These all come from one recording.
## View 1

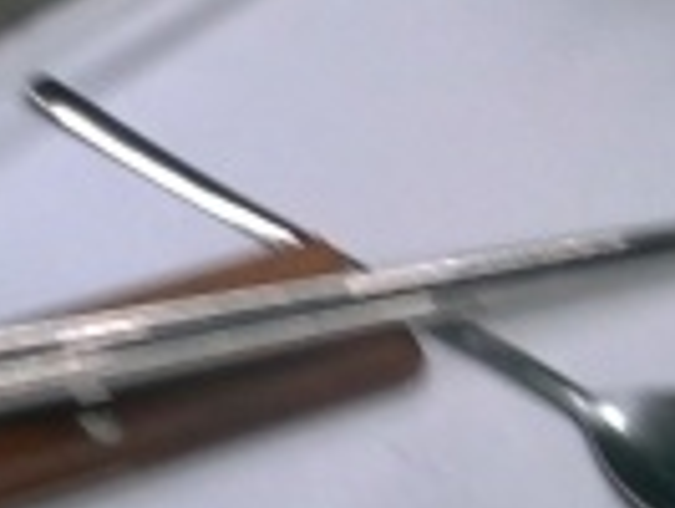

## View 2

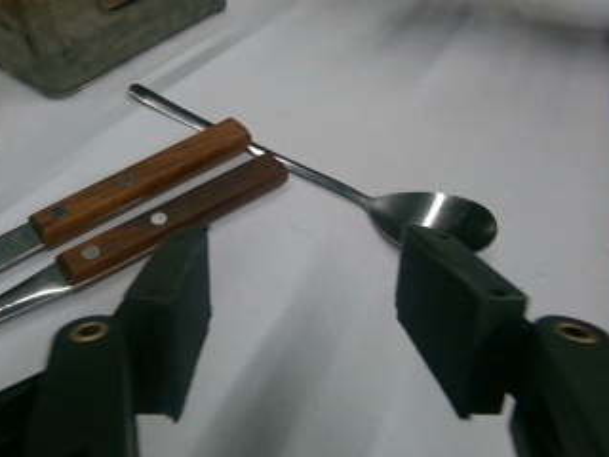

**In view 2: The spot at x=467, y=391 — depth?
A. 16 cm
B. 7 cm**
B

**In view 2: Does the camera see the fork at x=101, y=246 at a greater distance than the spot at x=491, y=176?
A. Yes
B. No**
B

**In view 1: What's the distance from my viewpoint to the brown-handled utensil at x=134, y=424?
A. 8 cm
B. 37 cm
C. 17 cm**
C

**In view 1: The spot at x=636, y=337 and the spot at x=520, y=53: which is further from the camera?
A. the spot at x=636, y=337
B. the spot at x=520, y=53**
B

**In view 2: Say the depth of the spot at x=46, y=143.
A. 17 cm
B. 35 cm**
A

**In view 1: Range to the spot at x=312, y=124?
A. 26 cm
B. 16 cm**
A

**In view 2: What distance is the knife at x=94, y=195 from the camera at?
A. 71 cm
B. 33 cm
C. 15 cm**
C

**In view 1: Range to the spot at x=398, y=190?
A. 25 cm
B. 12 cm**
A

